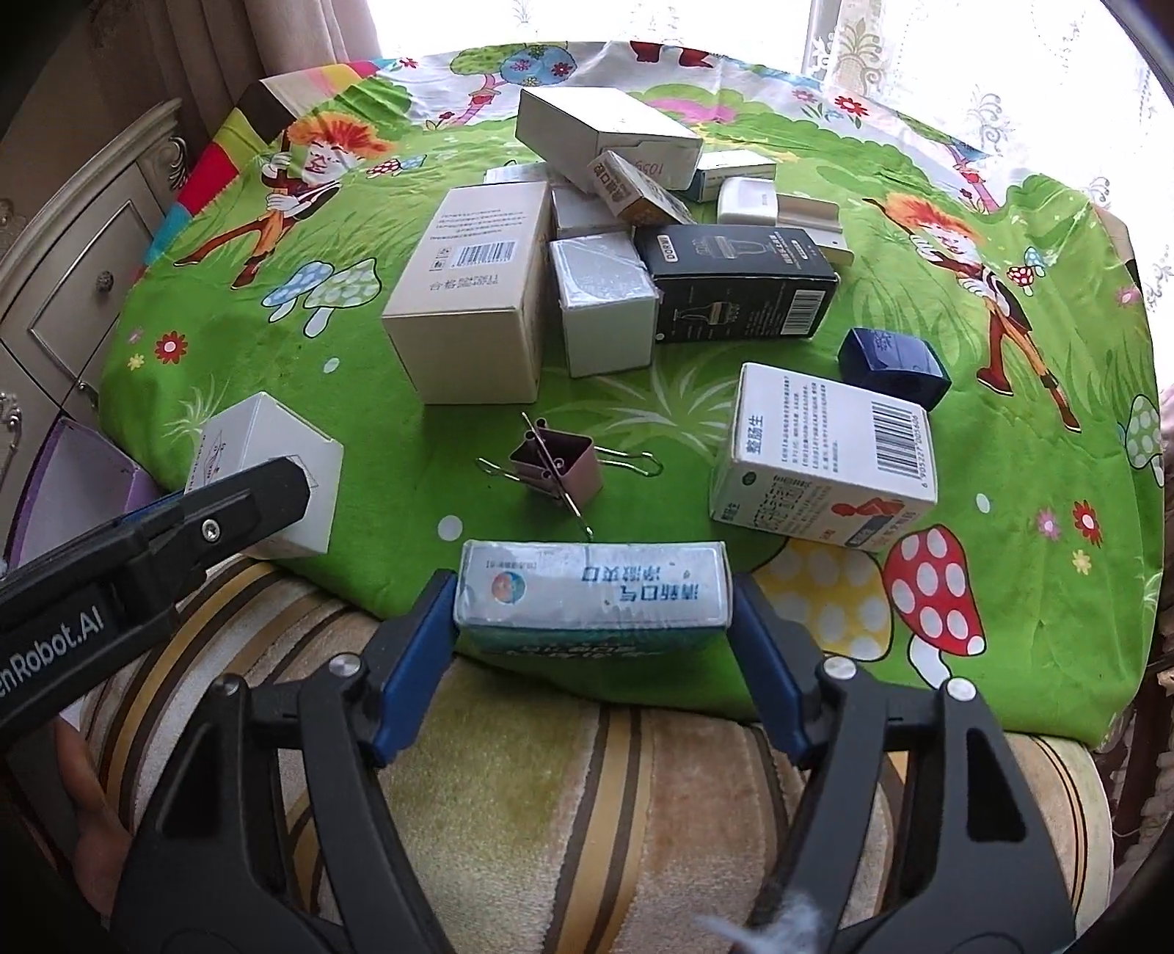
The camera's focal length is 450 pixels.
1. Width of the white cube box seen at 609,299 please. Use a full sentence.
To fit around the white cube box seen at 609,299, the fingers should spread 35 mm.
2. Of the two, the white medicine box seen at 829,461 and the white cube box seen at 609,299, which one is farther back? Use a full sentence.
Of the white medicine box seen at 829,461 and the white cube box seen at 609,299, the one farther from the camera is the white cube box.
3. Find the depth of the black box seen at 731,282. Use a full sentence.
The black box seen at 731,282 is at a depth of 162 mm.
4. Report the point-to-point distance between the black box seen at 731,282 and the white medicine box seen at 829,461. Use a full sentence.
A straight line from the black box seen at 731,282 to the white medicine box seen at 829,461 would be 85 mm long.
